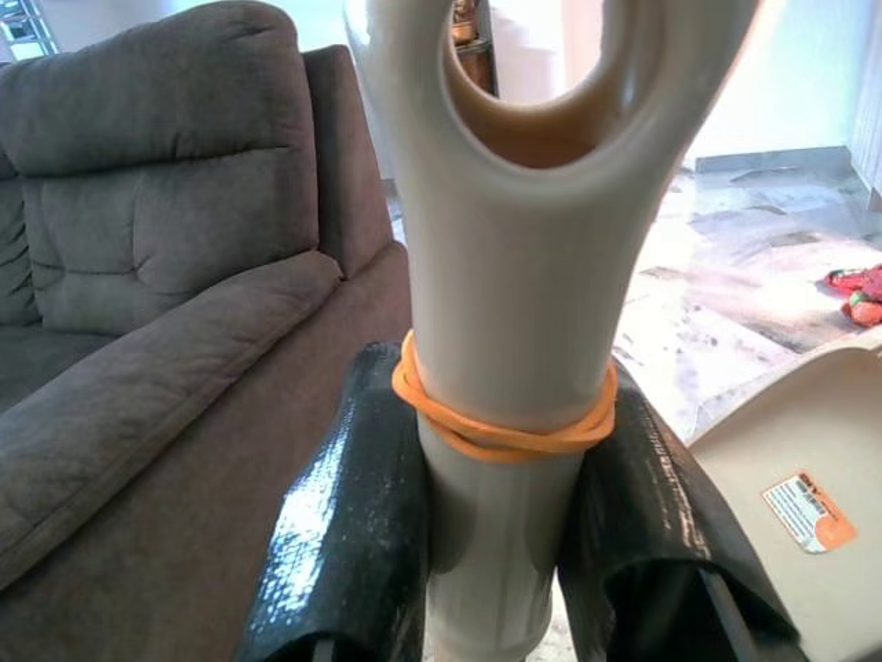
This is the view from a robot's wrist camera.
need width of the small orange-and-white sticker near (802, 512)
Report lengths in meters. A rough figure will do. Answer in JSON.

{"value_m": 0.05}

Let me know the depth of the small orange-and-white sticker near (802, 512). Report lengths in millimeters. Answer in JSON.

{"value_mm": 554}

